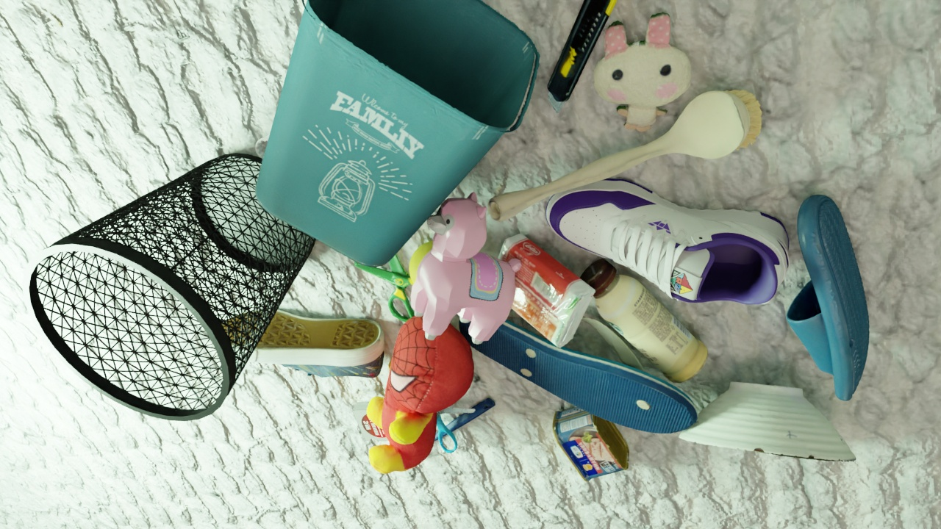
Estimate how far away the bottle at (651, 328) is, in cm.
74.6
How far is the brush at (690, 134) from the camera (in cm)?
64.8
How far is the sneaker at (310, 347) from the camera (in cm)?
89.2
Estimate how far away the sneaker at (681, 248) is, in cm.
66.6
